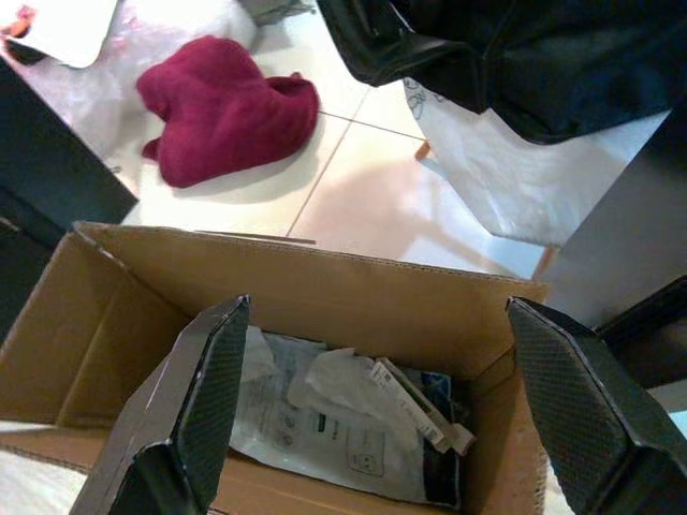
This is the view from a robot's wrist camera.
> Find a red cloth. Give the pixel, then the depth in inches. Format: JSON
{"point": [225, 107], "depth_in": 33.8}
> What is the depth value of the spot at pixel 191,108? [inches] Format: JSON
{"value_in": 33.9}
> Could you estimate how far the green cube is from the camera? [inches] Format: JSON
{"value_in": null}
